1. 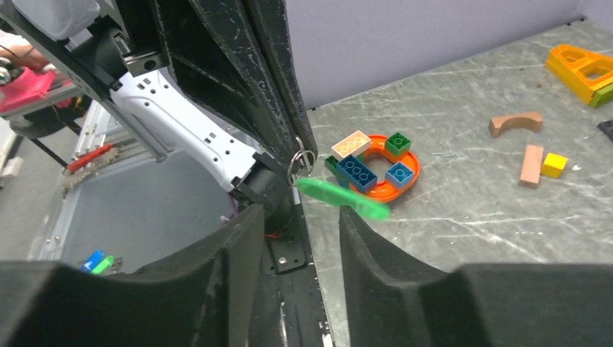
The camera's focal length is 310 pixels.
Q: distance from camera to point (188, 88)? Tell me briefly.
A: Around 16.1 cm.
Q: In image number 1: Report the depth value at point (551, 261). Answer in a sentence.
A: I'd estimate 41.6 cm.
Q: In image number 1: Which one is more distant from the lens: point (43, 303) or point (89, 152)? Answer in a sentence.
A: It's point (89, 152).
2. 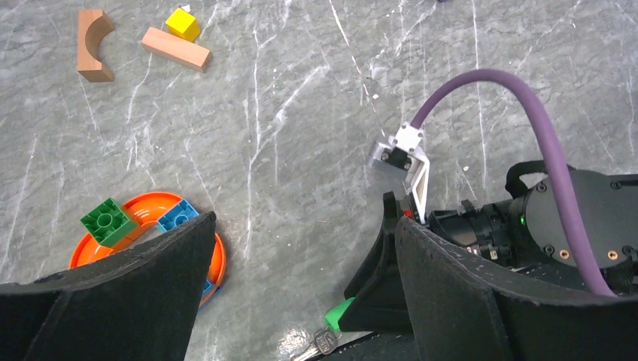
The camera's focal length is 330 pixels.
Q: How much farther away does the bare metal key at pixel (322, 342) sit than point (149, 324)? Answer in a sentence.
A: That's about 24.5 cm.
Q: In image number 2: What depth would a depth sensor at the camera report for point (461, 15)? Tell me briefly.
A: 44.7 cm.
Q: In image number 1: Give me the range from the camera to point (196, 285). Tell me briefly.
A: 6.2 cm, roughly.
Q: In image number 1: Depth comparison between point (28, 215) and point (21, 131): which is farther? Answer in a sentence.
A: Point (28, 215) is more distant.
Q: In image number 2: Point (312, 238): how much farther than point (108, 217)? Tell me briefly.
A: Estimated 6.3 cm.
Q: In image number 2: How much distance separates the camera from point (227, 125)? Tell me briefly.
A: 37.5 cm.
